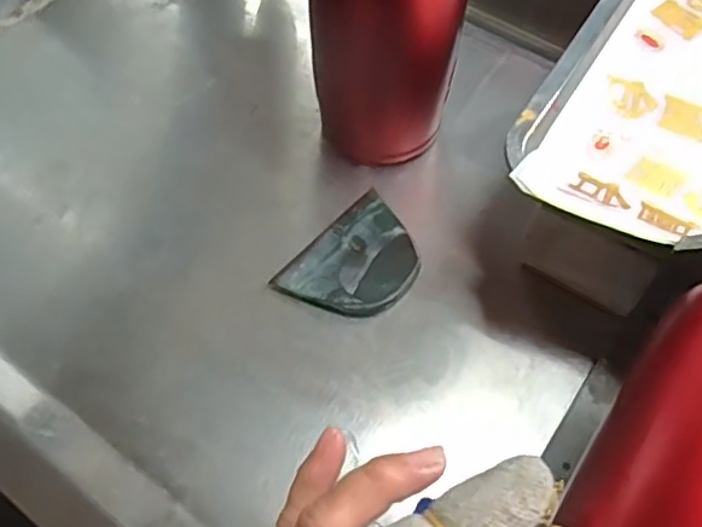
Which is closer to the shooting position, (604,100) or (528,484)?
(528,484)

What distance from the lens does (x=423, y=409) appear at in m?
0.343

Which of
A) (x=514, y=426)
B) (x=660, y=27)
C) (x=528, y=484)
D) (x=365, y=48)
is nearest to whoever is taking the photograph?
(x=528, y=484)

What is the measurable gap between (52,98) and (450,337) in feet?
1.157

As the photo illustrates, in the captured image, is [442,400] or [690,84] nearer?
[442,400]

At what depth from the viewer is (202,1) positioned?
0.567 metres

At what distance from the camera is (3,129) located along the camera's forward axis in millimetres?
492

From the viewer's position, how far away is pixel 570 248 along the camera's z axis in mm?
370

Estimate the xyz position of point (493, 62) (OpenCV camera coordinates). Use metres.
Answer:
(0.102, -0.144, 0.497)

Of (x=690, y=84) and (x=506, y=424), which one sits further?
(x=690, y=84)

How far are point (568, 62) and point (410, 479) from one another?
0.265m

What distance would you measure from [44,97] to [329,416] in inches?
13.37

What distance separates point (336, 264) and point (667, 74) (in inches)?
8.81

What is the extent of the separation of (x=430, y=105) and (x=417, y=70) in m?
0.033

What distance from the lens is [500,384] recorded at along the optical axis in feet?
1.153

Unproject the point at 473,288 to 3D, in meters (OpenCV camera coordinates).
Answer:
(0.068, 0.014, 0.386)

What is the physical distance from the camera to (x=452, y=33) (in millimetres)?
377

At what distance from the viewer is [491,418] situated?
0.339 m

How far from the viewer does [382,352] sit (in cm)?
36.1

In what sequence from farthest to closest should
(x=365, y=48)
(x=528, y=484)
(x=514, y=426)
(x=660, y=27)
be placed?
(x=660, y=27)
(x=365, y=48)
(x=514, y=426)
(x=528, y=484)

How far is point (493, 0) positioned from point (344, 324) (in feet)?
1.314

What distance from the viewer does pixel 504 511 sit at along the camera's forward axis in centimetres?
20.4

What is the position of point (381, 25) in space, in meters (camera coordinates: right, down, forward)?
(0.016, -0.123, 0.361)
